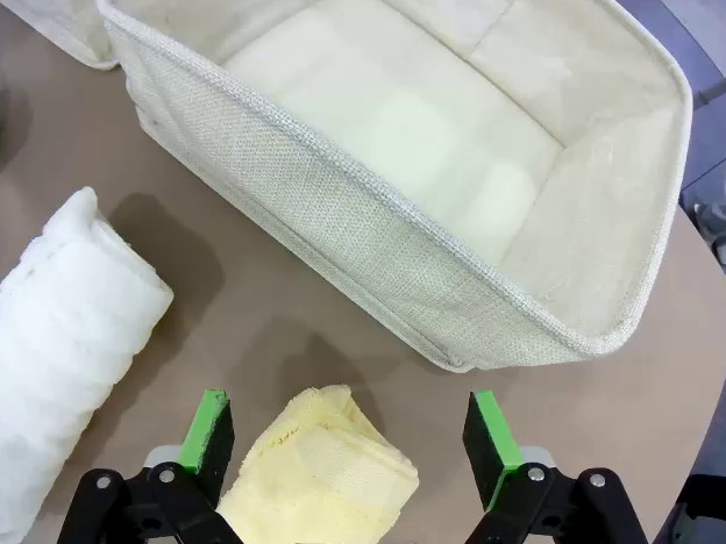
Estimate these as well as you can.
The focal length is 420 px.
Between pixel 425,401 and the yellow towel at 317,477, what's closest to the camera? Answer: The yellow towel at 317,477, I think.
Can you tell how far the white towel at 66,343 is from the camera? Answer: 6 inches from the camera.
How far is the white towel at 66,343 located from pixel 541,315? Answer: Close to 8 inches.
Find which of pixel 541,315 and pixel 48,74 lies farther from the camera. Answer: Pixel 48,74 is the more distant one.
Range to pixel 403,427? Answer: Estimated at 10 inches.
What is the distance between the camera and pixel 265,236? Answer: I'd estimate 10 inches.
